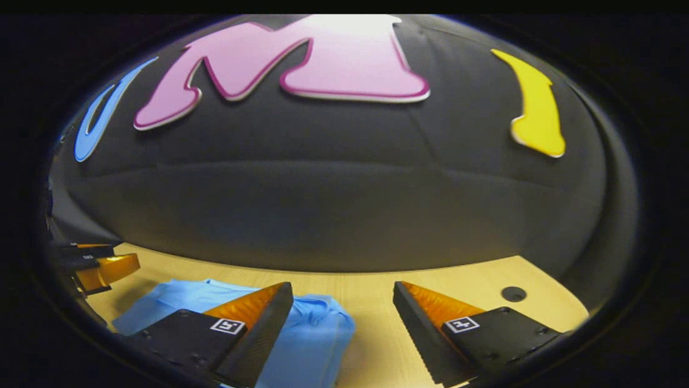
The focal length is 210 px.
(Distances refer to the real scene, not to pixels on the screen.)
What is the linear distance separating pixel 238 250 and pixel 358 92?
0.319m

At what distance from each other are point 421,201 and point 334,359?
0.257 meters

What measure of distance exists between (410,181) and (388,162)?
1.68 inches

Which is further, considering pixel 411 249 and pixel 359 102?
pixel 411 249

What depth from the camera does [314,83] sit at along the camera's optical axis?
187mm

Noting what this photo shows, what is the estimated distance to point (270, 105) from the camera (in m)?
0.196

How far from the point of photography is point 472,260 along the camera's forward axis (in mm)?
335

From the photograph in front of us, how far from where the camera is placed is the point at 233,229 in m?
0.270

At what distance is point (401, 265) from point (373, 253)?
6.8 centimetres

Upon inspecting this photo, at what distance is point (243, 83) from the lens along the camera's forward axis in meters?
0.178

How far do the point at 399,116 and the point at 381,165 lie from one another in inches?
2.76

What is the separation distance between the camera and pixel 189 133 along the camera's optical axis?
0.647ft

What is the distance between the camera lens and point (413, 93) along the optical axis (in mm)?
196

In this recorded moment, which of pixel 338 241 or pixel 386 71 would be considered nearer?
pixel 386 71

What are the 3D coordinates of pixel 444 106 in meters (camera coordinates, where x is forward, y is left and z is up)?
(0.205, -0.123, 0.125)

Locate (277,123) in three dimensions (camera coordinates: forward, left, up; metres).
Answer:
(0.206, 0.075, 0.092)

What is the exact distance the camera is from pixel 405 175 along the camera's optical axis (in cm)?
24.4

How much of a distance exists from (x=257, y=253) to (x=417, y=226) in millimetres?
261

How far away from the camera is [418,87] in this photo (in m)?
0.193

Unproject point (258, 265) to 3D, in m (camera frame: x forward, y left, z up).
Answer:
(0.311, 0.153, -0.142)

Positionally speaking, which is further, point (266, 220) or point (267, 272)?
point (267, 272)
